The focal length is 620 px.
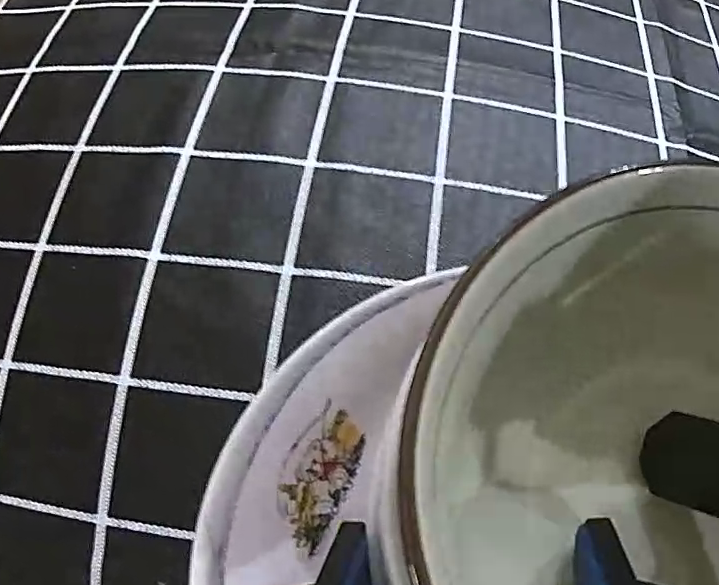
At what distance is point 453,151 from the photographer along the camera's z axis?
25.6 centimetres

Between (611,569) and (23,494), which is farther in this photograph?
(23,494)

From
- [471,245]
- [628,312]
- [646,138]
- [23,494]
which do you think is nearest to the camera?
[628,312]

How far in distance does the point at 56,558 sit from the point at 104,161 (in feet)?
0.523

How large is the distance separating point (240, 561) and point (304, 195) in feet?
0.502

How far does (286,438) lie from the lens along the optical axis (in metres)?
0.138

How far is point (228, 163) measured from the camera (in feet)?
0.813

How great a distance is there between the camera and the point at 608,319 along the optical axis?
0.113 metres

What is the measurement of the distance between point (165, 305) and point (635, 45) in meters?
0.274

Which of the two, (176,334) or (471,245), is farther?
(471,245)

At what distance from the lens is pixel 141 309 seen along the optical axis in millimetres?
220

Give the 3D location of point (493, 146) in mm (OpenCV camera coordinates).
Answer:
(56, -65, 258)

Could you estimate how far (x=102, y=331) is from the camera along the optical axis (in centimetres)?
21.6

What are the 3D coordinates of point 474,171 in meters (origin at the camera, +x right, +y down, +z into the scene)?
(0.047, -0.051, 0.252)

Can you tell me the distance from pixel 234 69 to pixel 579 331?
219 millimetres

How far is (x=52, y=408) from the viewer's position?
0.668ft

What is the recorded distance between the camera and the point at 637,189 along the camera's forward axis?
3.79 inches
